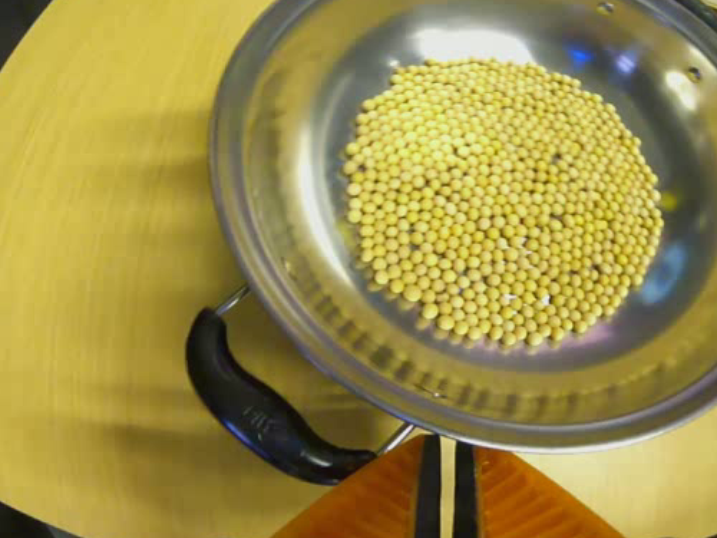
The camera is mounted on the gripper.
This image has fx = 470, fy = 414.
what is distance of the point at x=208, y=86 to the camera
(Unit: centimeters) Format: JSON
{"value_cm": 25.6}

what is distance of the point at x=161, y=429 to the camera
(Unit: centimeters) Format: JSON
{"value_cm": 19.8}

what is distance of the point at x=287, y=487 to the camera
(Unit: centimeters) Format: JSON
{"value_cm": 19.1}

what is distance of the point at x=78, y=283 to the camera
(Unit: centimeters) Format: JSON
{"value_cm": 21.9}

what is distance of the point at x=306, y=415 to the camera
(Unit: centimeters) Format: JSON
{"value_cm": 20.0}

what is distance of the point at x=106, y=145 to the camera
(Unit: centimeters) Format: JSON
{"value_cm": 24.4}

